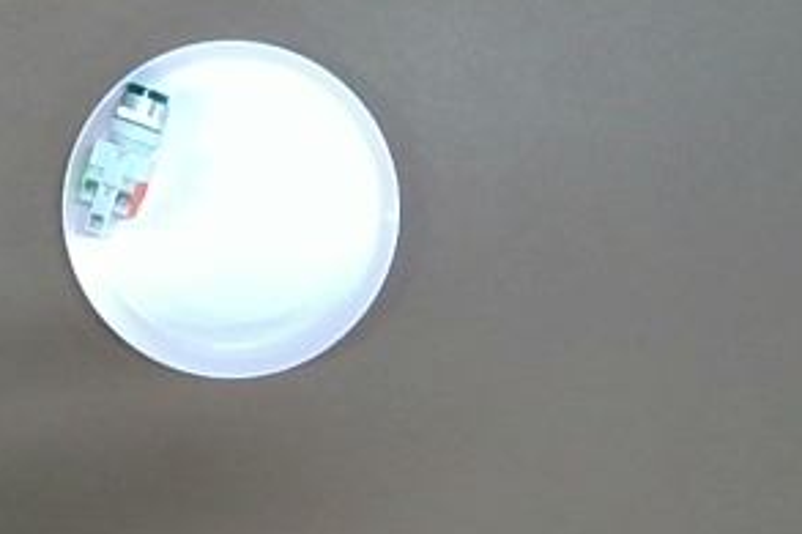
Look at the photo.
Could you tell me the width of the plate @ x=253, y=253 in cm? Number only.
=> 18.2
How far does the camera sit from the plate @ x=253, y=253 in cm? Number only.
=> 59.6
